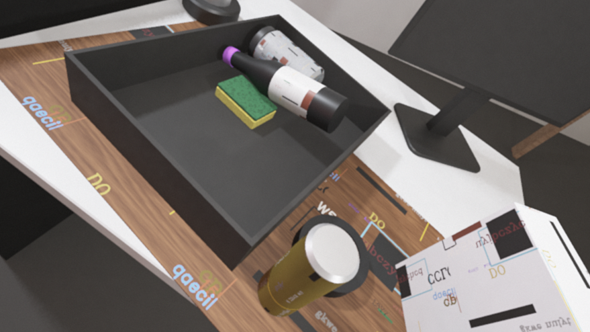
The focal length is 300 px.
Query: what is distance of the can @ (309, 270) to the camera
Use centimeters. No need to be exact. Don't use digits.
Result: twenty-five centimetres
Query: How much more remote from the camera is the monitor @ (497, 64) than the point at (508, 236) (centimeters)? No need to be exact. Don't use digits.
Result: twenty-seven centimetres
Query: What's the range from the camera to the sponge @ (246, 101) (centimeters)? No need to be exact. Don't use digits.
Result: forty-eight centimetres
